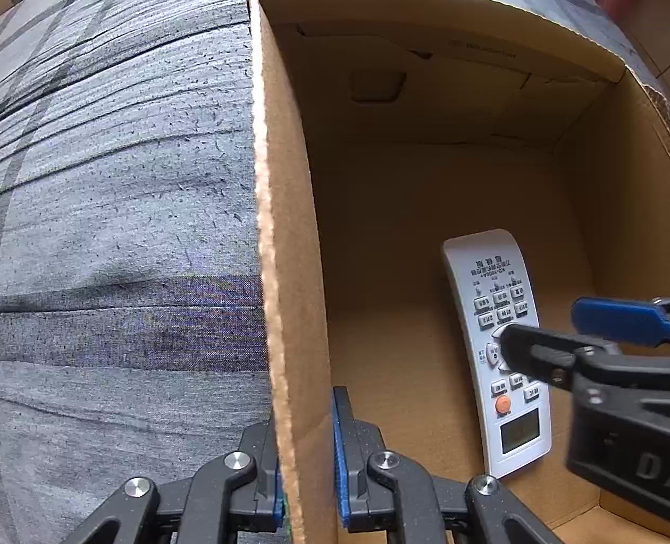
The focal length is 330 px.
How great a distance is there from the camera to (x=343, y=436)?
0.272 feet

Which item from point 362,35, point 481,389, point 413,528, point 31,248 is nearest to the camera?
point 413,528

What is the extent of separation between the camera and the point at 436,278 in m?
0.176

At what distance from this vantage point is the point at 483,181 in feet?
0.641

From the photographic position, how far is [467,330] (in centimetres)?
14.9

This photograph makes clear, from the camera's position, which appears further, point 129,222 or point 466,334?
point 129,222

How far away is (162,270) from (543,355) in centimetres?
19.2

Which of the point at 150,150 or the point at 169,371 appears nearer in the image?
the point at 169,371

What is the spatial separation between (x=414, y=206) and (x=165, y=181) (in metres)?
0.158

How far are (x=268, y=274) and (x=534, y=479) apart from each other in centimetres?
20.9

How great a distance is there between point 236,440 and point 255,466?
0.096 m

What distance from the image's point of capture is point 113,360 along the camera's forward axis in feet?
0.517

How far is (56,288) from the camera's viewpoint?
167 millimetres

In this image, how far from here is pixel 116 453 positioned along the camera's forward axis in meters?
0.141

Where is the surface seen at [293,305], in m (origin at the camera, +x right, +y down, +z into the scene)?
(-0.009, 0.007, 0.071)

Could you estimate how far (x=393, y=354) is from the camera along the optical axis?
16.5 centimetres

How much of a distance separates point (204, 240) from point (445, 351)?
149 mm

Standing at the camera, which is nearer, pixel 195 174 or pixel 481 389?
pixel 481 389

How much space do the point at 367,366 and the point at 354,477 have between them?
0.315ft

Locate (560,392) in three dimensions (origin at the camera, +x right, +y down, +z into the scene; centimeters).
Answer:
(14.7, 7.1, 16.3)

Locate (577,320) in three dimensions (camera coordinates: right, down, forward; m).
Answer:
(0.123, 0.019, 0.130)

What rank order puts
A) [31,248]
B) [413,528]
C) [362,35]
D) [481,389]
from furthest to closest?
1. [31,248]
2. [481,389]
3. [362,35]
4. [413,528]

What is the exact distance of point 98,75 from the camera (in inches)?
8.81
